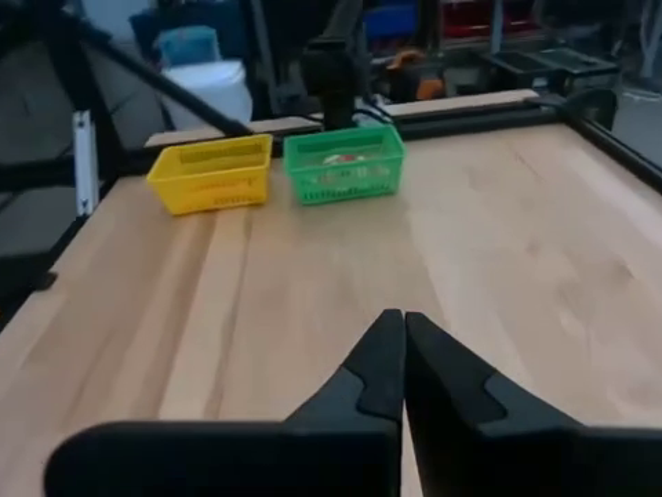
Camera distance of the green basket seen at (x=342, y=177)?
About 21.7 inches from the camera.

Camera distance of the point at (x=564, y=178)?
It's 21.9 inches away.

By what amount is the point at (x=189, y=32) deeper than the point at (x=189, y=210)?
69.6 inches farther.

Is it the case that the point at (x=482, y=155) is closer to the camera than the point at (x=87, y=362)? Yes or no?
No

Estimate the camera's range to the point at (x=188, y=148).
The camera is 25.5 inches from the point at (x=188, y=148).

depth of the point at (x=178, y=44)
About 93.5 inches.

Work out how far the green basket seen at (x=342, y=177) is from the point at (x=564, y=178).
Just about 11.3 inches.

